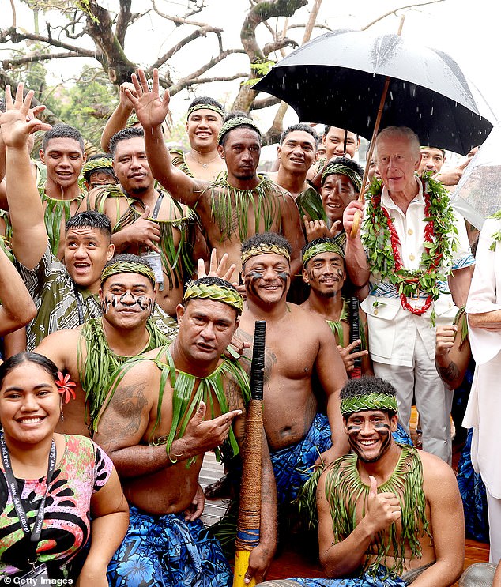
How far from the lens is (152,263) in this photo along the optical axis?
4293 mm

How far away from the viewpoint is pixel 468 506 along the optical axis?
429 cm

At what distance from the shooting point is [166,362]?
3.47m

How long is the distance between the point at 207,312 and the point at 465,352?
1.69 m

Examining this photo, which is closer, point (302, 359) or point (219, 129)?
point (302, 359)

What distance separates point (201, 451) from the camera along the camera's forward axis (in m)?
3.24

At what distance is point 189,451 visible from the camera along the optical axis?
3219mm

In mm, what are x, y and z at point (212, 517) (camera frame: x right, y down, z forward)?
(-215, 1254, 4227)

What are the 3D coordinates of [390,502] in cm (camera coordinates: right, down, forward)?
(56, 83, 301)

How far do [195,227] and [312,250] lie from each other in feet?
2.52

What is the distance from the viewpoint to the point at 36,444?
2785 millimetres

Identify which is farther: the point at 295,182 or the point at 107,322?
the point at 295,182

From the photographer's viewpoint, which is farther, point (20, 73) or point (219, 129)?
point (20, 73)

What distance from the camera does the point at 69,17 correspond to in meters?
8.50

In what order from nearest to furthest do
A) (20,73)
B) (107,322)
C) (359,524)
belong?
(359,524) < (107,322) < (20,73)

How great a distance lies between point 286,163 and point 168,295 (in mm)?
1220

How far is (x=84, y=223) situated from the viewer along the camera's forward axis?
407 cm

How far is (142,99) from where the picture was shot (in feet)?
13.0

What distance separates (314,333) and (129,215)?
1324 mm

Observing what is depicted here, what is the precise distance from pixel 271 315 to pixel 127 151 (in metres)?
1.36

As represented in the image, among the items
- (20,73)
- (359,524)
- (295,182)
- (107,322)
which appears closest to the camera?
(359,524)

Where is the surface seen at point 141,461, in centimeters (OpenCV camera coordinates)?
(-47, 73, 325)

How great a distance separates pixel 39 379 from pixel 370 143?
2485mm
